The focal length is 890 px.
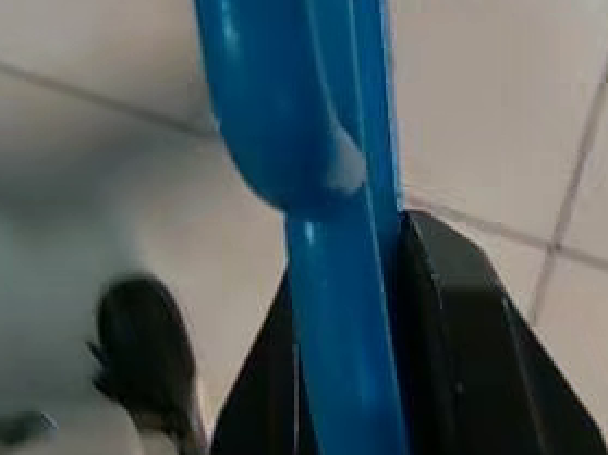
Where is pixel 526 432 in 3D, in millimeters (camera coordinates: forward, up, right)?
(71, -16, 17)

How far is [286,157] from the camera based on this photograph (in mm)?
57

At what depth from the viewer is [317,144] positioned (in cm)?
5.7

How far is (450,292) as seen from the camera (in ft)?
0.268

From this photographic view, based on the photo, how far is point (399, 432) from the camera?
6.8cm

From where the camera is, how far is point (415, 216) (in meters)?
0.092

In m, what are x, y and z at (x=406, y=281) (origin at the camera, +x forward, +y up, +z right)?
(0.087, -0.005, 0.010)

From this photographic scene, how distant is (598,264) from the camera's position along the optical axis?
69.3 cm

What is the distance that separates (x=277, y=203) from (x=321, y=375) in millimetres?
15

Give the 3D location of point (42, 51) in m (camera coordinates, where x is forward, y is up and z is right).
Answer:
(0.700, 0.144, -0.212)

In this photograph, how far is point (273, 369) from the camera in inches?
3.21

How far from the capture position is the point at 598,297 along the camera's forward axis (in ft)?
2.278

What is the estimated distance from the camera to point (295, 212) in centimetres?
6.1
